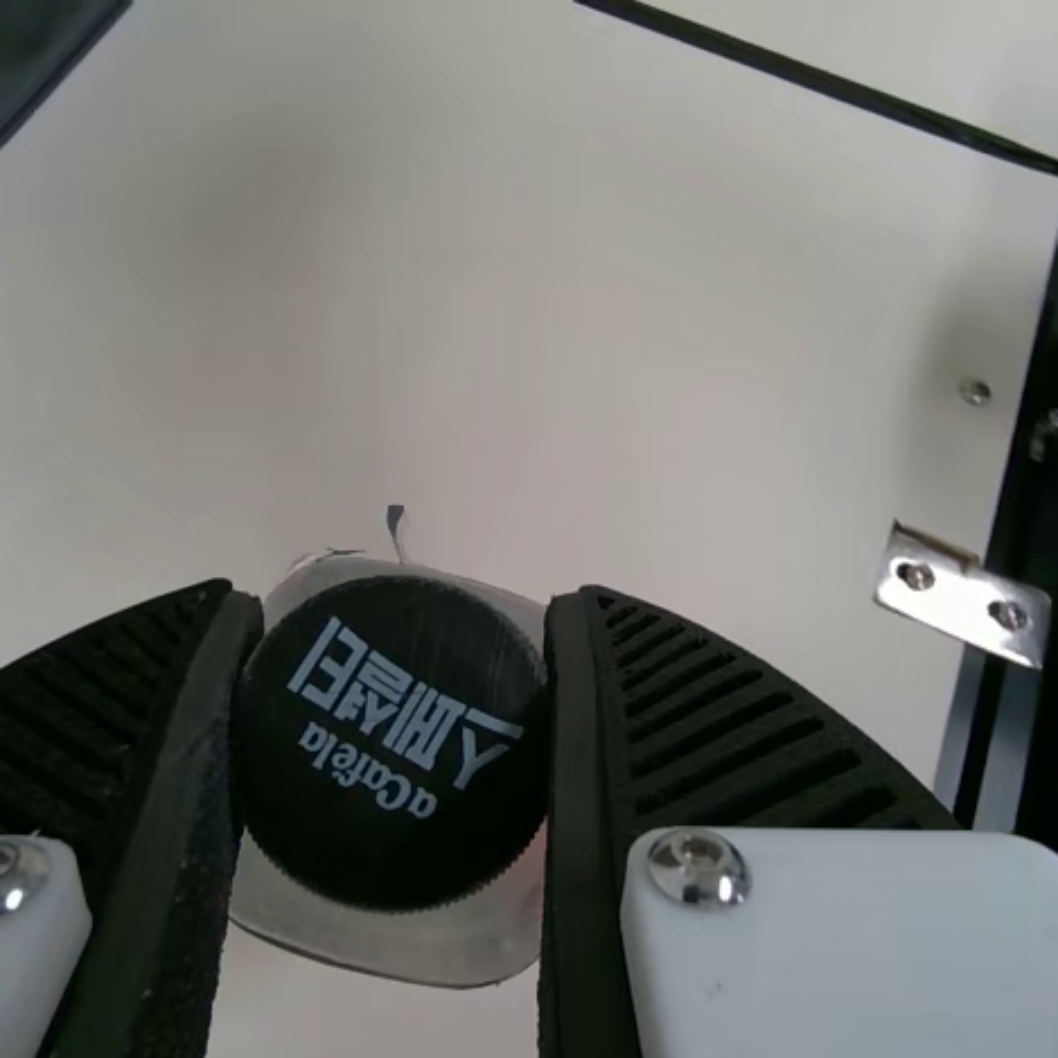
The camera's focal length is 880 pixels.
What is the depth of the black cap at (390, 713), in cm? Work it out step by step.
True size ≈ 3.9 cm
Edges: (390, 576), (390, 907)
Apparent size = 907 - 576 = 331 px
Distance = focal length × true size / apparent size = 880 × 3.9 / 331 = 10.4 cm
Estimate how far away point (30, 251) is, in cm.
37.8
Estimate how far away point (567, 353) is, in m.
0.383
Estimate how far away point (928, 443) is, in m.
0.382
